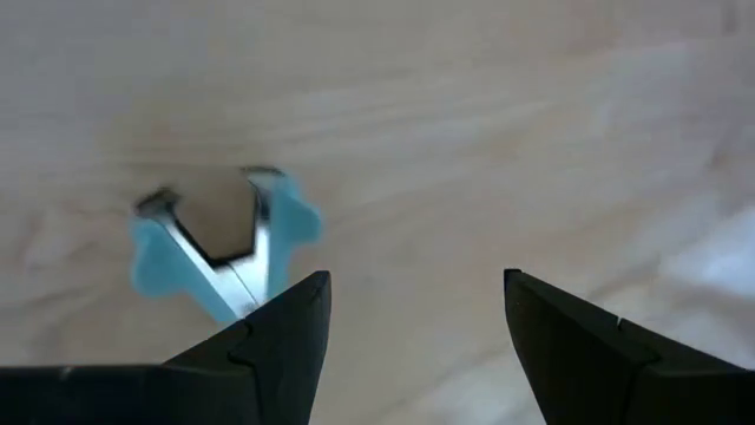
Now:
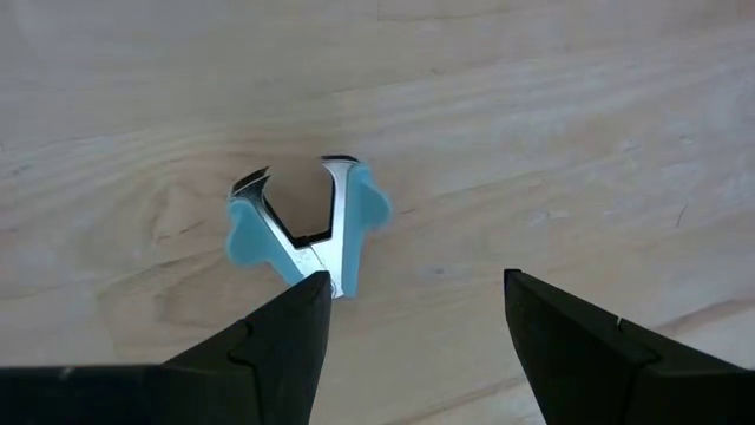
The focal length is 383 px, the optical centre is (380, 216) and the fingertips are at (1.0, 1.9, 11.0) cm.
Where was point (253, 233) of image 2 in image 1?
[164, 258]
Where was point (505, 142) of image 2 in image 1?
[423, 150]
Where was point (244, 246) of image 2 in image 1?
[154, 273]
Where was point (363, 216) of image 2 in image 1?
[291, 233]
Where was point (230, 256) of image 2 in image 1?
[136, 285]
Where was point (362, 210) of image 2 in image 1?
[288, 226]
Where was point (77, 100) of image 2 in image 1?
out of view
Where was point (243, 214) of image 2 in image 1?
[152, 237]
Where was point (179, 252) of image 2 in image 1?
[63, 282]
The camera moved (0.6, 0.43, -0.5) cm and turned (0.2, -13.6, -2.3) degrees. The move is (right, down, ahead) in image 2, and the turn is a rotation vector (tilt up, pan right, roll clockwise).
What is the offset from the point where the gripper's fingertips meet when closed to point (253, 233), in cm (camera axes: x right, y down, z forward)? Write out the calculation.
Same point in image 1: (164, 258)
Lens distortion: small
With the camera's turn undone = (164, 258) rotated by (-0.2, 13.6, 2.3) degrees = (270, 249)
Disparity in x = 270 - 253 = 17 px
Pixels from centre = 270 - 380 = -110 px
Depth = (focal length * move right - pixels from centre * move ahead) / disparity = (383 * 0.6 - (-110) * (-0.5)) / 17 = (229.8 - 55) / 17 = 174.8 / 17 = 10.3 cm
Right of the camera = (x - centre x) * depth / focal length = (253 - 380) * 10.3 / 383 = -3.4 cm
Down from the camera = (y - centre y) * depth / focal length = (233 - 216) * 10.3 / 383 = 0.5 cm
Offset = (right, down, depth) - fingertips = (-3.4, 0.5, 10.3) - (1.0, 1.9, 11.0) = (-4.4, -1.4, -0.7) cm
Between the fingers? maybe
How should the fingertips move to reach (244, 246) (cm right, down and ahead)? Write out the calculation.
Same point in image 1: (154, 273)
Lens distortion: small, but the shift is too small to rely on once the turn is undone
Depth ≈ 11.3 cm
Right of the camera = (x - centre x) * depth / focal length = (244 - 380) * 11.3 / 383 = -4.0 cm
Down from the camera = (y - centre y) * depth / focal length = (246 - 216) * 11.3 / 383 = 0.9 cm
Offset = (right, down, depth) - fingertips = (-4.0, 0.9, 11.3) - (1.0, 1.9, 11.0) = (-5.0, -1.0, 0.3) cm
Between the fingers? no
